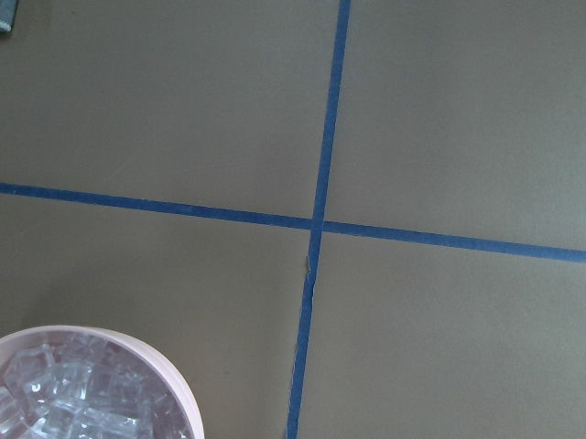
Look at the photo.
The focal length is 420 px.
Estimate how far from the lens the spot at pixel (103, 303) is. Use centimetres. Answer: 39
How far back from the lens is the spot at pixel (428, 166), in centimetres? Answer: 38
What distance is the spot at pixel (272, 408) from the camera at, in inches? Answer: 15
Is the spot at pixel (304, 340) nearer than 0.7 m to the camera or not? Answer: Yes
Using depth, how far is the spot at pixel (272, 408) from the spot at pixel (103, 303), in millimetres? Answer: 179
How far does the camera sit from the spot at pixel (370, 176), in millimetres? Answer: 383
